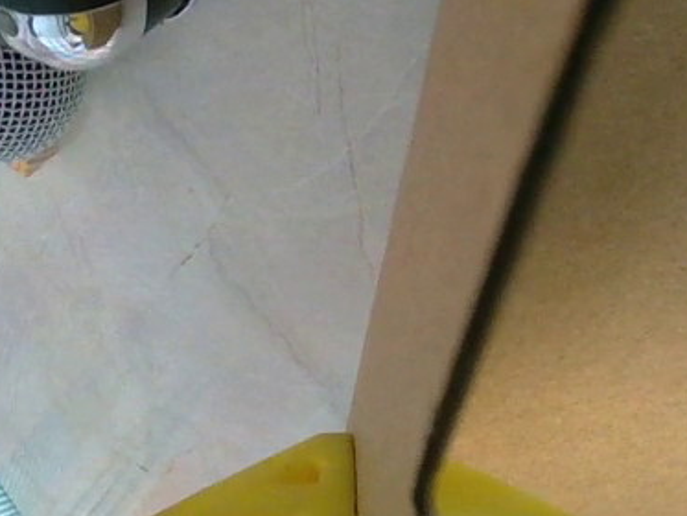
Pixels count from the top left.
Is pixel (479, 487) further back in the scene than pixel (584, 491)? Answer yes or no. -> No.
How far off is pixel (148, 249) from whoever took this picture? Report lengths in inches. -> 10.1 inches.
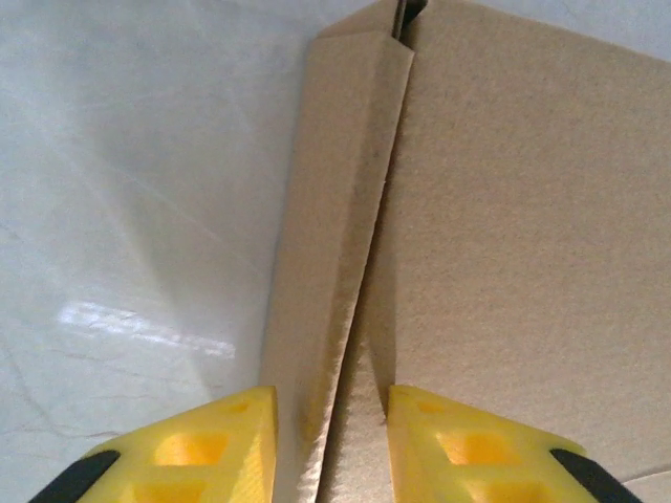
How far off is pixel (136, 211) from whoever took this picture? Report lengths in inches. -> 3.8 inches.
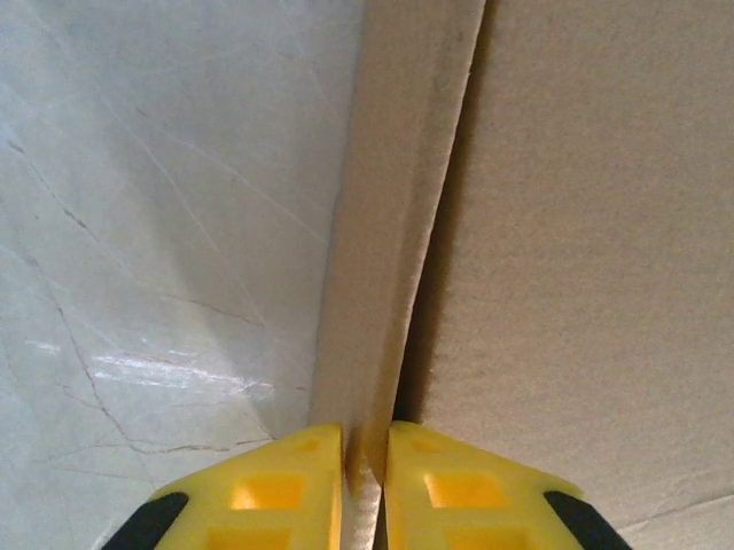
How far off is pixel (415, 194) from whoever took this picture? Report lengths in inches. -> 3.3 inches.
